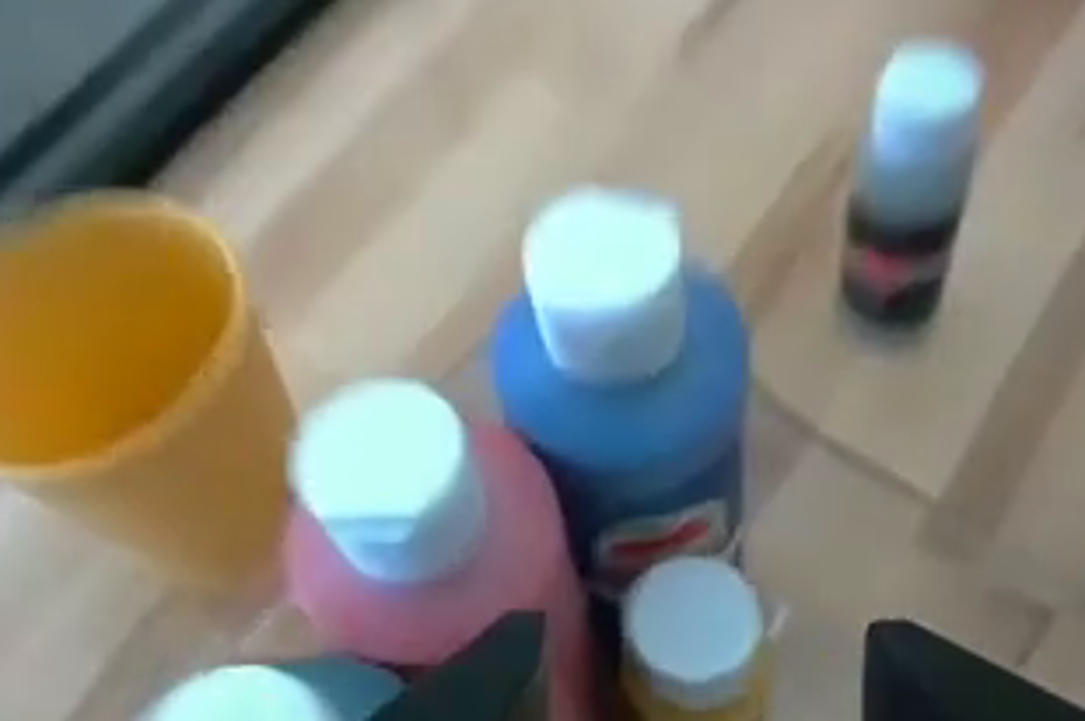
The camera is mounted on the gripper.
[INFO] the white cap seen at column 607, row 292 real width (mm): 25
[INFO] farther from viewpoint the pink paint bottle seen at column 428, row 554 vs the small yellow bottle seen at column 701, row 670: small yellow bottle
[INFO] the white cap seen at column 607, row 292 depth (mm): 185
